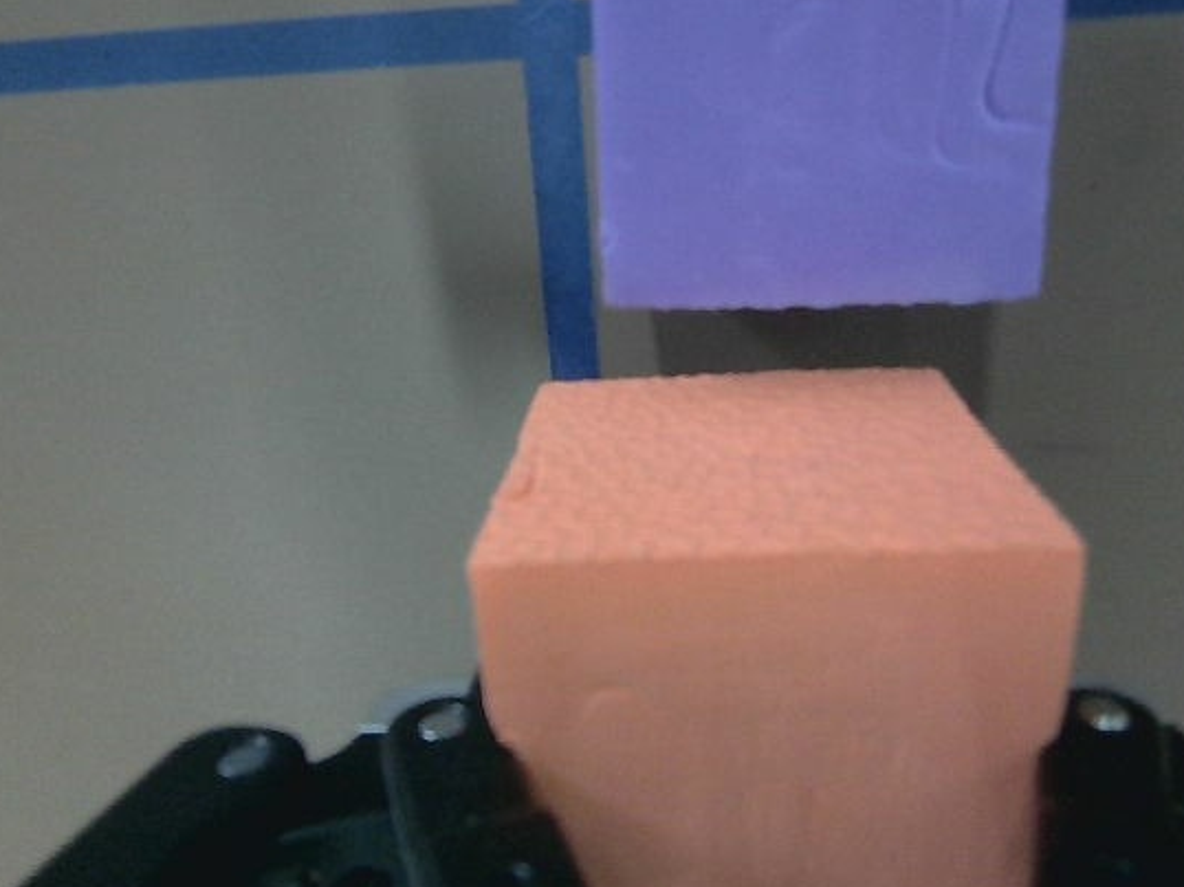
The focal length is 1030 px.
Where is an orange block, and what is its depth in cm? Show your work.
Pixel: (777, 599)
Edge pixels: (478, 633), (1072, 633)
Apparent size = 1072 − 478 = 594 px
True size ≈ 6.0 cm
Distance from the camera = focal length × true size / apparent size = 1030 × 6.0 / 594 = 10.4 cm
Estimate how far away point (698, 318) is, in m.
0.20
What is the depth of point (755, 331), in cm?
19.9
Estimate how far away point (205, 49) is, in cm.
19.0
